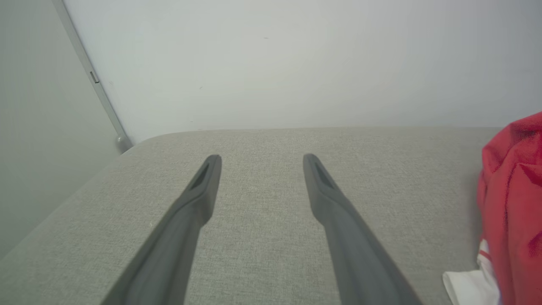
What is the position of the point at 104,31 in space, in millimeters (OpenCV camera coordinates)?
(-501, -344, 600)

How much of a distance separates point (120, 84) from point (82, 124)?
0.585 feet

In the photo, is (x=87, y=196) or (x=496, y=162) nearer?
(x=496, y=162)

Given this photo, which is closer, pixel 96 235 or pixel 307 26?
pixel 96 235

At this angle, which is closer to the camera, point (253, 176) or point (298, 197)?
point (298, 197)

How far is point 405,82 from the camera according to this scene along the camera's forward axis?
0.543m

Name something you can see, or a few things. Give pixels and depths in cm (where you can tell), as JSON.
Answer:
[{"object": "grey vertical trim strip", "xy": [97, 85], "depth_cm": 69.3}, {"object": "garment", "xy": [512, 199]}, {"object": "pale wall", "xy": [297, 63], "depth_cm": 56.0}]

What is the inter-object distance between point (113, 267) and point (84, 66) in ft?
2.397

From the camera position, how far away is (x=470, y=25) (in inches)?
17.86

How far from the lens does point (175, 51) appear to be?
599mm

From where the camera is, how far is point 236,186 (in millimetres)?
289

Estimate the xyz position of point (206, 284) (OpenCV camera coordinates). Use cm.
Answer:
(-5.8, 12.4, 18.2)

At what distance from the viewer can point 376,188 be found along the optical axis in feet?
0.852

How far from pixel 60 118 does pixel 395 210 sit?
85.9 cm

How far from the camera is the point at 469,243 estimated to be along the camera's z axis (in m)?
0.187

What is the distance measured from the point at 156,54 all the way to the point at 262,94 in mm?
340

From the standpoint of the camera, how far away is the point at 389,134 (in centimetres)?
37.7

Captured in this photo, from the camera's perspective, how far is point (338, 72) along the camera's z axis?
0.555 m
